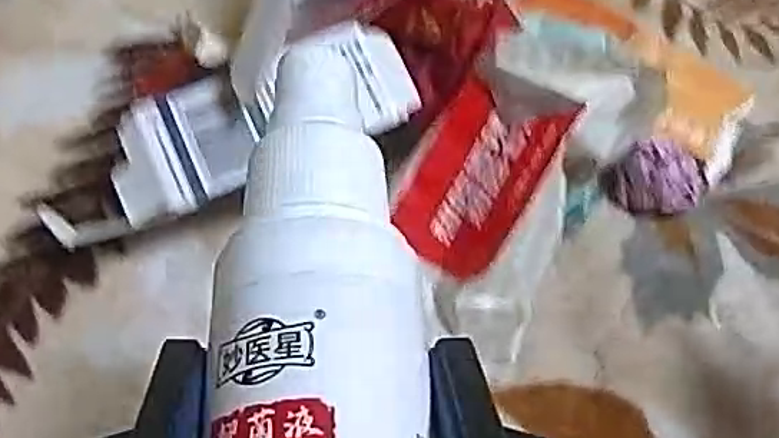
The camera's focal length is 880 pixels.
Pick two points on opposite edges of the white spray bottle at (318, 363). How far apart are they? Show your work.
Actual size ≈ 2.7 cm
Edges: (209, 359), (427, 367)
Apparent size = √((427 - 209)² + (367 - 359)²) = 218 px
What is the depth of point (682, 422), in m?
0.22
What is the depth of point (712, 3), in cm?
44.6
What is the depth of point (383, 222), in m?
0.12
